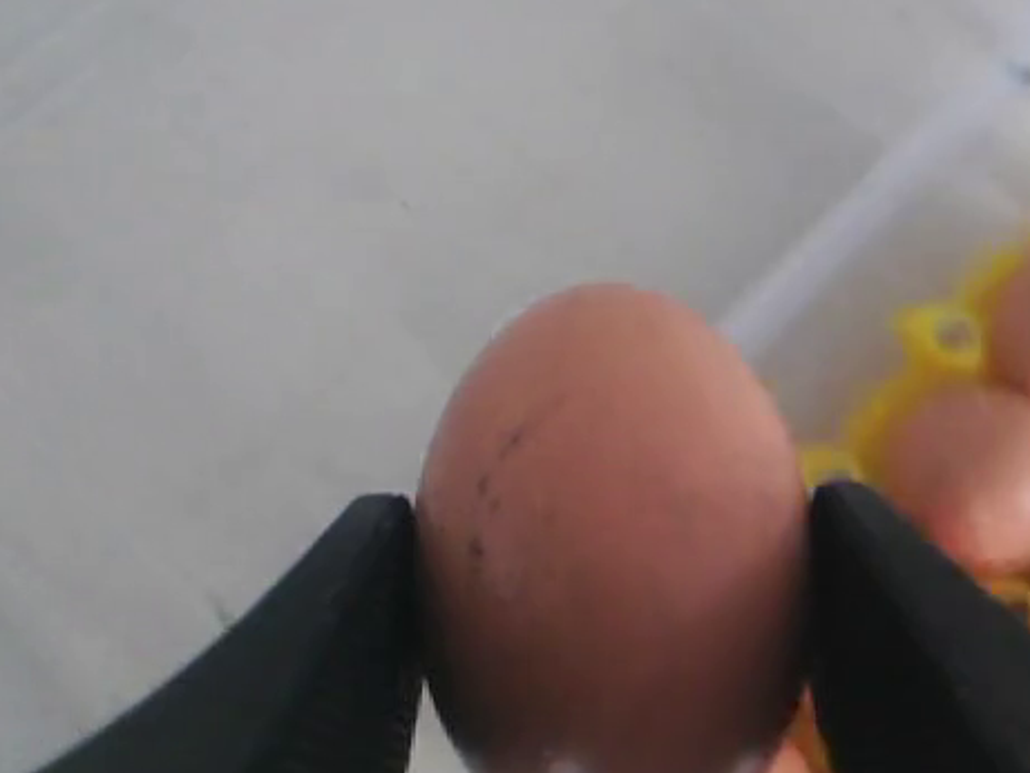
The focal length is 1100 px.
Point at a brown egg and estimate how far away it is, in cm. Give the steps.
Location: (611, 503)
Opposite edges: (423, 565), (805, 565)
Span in the image = 805 − 423 = 382 px
Real span ≈ 3.6 cm
Distance from the camera = focal length × real span / span in the image = 1100 × 3.6 / 382 = 10.4 cm
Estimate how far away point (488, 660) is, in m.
0.10
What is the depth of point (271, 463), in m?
0.30
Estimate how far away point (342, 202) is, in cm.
32.9
